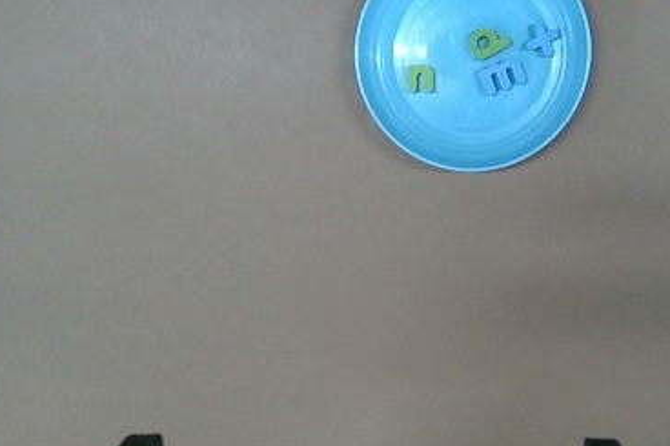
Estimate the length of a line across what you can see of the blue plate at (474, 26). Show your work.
True size ~ 19.8 cm
Opposite edges: (355, 51), (590, 51)
Size in the image = 590 - 355 = 235 px
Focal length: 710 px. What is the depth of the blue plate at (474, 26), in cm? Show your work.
Distance from the camera = focal length * true size / size in the image = 710 * 19.8 / 235 = 59.8 cm
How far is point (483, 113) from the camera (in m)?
0.61
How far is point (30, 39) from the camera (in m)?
0.62
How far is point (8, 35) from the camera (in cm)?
62.5
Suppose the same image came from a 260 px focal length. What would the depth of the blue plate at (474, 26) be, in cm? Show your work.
Distance from the camera = focal length * true size / size in the image = 260 * 19.8 / 235 = 21.9 cm
